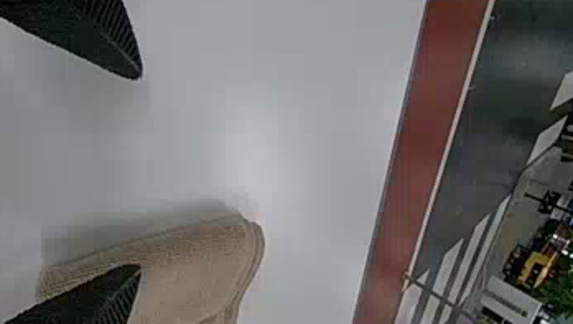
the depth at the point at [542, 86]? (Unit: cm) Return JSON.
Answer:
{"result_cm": 463}
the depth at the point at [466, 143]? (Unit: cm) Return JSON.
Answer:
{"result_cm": 337}
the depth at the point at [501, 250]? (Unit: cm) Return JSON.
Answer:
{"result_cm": 669}
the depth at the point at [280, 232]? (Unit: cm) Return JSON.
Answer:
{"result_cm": 40}
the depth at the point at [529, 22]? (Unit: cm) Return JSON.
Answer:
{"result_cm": 333}
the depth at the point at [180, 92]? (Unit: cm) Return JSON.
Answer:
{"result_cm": 26}
